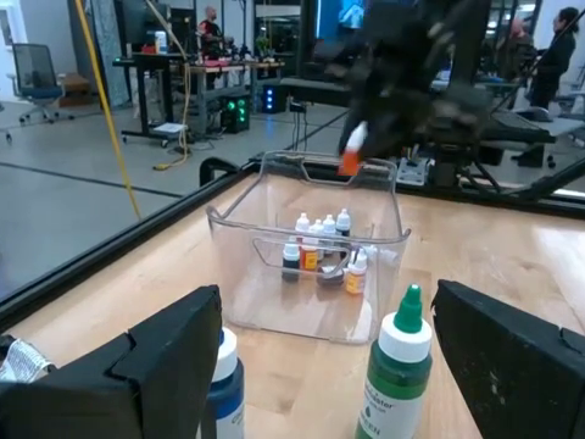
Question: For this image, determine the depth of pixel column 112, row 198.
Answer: 2716 millimetres

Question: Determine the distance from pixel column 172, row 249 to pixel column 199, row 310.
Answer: 423 millimetres

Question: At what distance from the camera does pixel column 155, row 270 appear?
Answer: 443 millimetres

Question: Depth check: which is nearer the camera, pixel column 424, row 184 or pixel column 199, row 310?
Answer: Pixel column 199, row 310

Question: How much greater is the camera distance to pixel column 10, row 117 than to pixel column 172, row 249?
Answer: 3809 millimetres

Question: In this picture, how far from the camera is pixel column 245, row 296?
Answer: 363 millimetres

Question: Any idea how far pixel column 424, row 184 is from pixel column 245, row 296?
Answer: 494 millimetres

